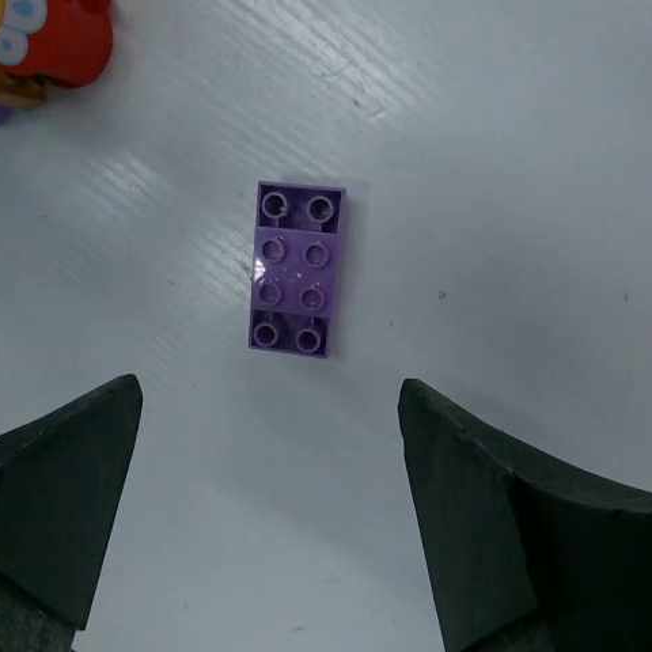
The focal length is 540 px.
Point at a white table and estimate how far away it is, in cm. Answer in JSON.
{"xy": [548, 163], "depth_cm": 18.5}
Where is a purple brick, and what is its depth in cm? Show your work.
Pixel: (296, 268)
Opposite edges: (290, 351), (302, 185)
Size in pixels = sqrt((302 - 290)^2 + (351 - 185)^2) = 166 px
True size: about 6.2 cm
Distance from the camera = focal length * true size / size in pixels = 540 * 6.2 / 166 = 20.2 cm
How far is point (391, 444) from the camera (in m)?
0.225
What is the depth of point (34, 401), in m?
0.258
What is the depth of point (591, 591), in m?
0.058
